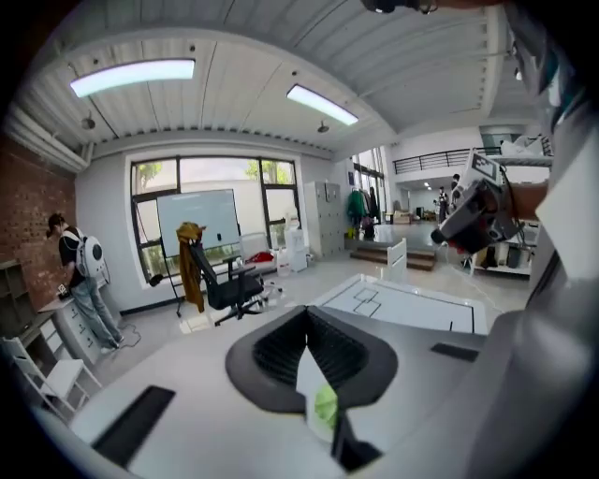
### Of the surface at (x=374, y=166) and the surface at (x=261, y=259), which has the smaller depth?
surface at (x=261, y=259)

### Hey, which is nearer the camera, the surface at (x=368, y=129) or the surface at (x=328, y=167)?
surface at (x=368, y=129)

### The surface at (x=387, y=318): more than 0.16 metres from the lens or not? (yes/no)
Yes.

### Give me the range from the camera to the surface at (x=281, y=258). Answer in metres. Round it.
2.6

